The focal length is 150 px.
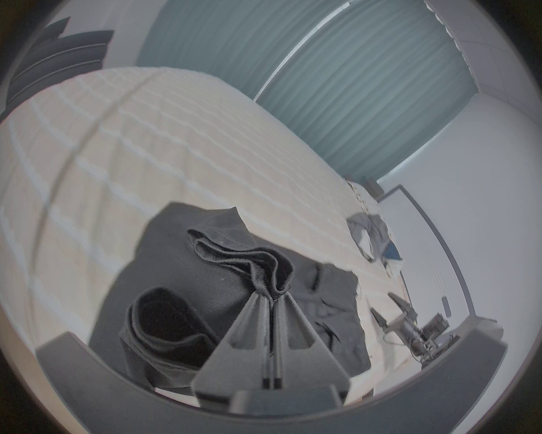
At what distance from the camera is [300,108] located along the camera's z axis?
120.8 centimetres

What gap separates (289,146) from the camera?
2.320 feet

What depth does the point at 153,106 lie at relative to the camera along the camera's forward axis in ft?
0.766

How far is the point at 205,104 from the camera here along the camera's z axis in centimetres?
39.4

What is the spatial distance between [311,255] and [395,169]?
6.369 ft

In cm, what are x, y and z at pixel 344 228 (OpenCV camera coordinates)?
(29.1, 4.5, 53.6)

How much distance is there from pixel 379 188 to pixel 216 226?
1928 mm

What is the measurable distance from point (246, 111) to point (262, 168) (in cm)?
50.2

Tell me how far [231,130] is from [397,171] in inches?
75.90

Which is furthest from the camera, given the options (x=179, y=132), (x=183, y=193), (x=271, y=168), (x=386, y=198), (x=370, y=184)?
(x=370, y=184)

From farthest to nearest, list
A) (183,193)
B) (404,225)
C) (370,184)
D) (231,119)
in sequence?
(370,184) > (404,225) > (231,119) > (183,193)

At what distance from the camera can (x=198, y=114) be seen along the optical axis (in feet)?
1.087

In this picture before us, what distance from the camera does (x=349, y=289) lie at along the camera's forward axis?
30.1 cm

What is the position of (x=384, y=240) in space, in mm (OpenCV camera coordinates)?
(493, 99, 530)

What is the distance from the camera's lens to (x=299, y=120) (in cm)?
129.1

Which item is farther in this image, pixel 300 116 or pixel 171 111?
pixel 300 116

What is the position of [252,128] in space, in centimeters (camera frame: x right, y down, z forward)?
(-7.0, -34.5, 51.8)

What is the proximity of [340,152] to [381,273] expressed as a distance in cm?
134.7

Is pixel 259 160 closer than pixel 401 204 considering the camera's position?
Yes

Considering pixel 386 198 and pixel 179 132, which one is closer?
pixel 179 132

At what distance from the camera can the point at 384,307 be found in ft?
1.405

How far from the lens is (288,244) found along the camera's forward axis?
27.6cm

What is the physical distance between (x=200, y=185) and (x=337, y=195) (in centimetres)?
73.7
